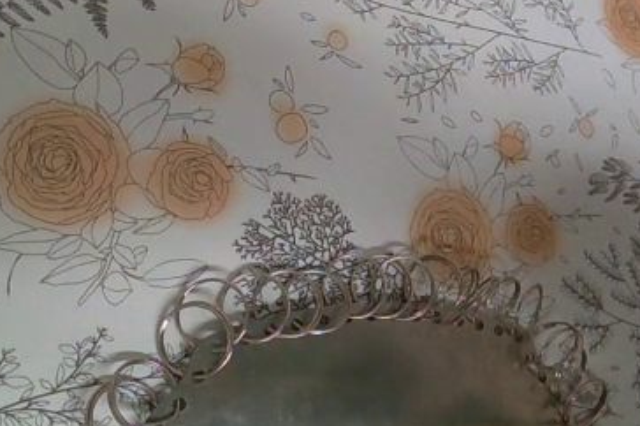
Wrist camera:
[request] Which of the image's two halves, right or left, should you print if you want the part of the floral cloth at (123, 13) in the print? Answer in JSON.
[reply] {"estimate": "left"}
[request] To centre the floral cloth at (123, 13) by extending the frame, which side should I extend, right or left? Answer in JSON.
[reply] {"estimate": "left"}
